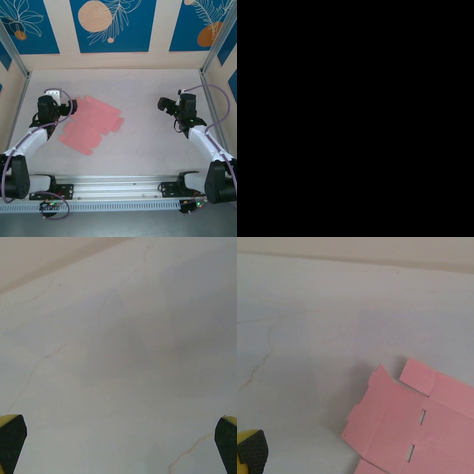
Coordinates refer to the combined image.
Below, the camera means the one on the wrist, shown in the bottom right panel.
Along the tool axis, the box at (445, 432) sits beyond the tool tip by 13.2 centimetres.
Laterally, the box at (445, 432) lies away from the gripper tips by 7.9 centimetres right.
